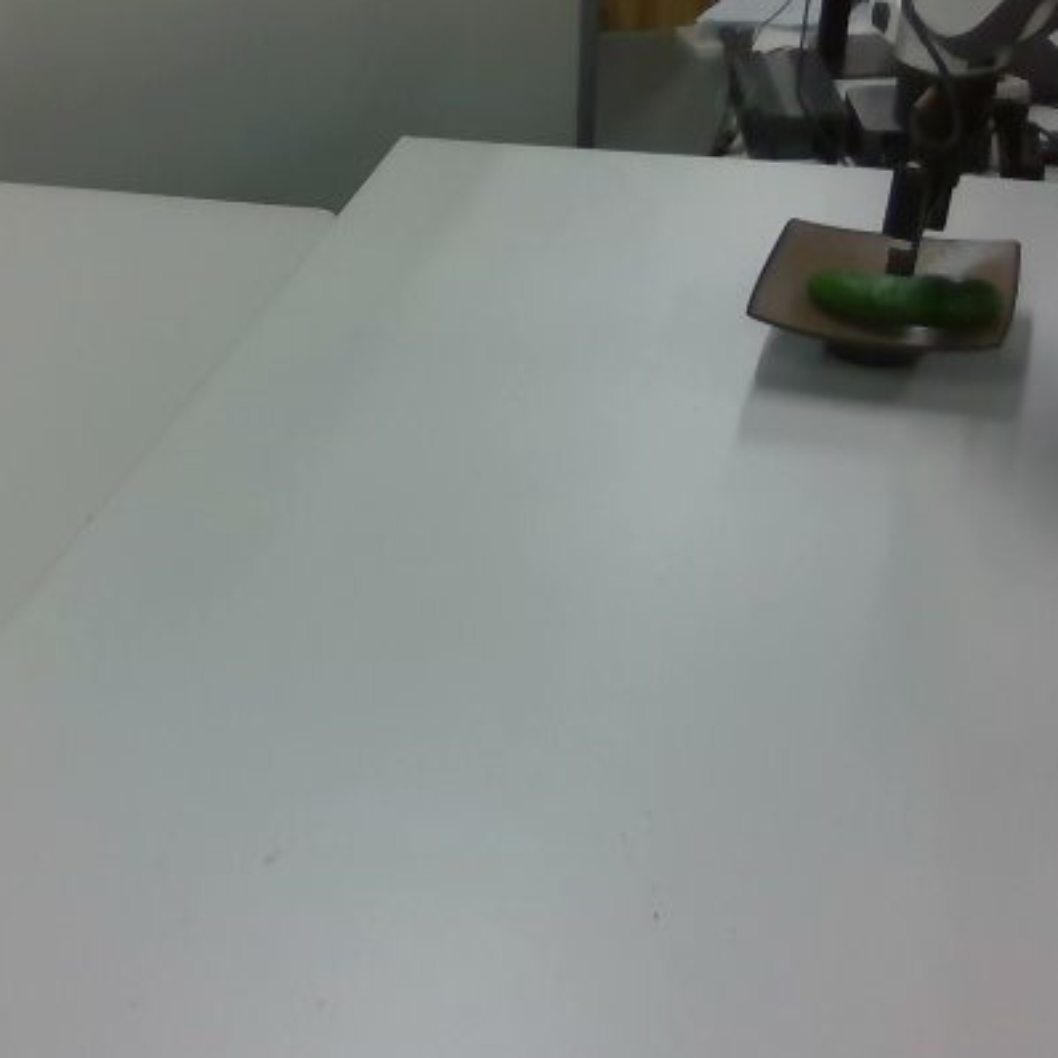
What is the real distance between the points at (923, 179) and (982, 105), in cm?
7.1
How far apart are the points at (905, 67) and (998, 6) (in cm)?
20.7
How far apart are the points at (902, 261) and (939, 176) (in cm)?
7.2
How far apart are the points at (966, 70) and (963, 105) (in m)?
0.031
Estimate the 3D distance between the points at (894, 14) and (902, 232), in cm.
16.9
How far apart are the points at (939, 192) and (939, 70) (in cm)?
9.9
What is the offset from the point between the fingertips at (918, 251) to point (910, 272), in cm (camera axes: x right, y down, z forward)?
-2.0, 2.5, -3.6
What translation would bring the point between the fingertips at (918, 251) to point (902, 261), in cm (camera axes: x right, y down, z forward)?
-2.9, 1.7, -4.3
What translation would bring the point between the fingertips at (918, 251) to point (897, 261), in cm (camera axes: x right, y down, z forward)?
-3.4, 1.7, -4.3
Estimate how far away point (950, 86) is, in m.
1.257
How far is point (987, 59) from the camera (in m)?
1.229
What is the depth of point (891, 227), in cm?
130.8
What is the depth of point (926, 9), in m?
1.125
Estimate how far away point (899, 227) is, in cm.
130.8
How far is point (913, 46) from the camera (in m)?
1.254
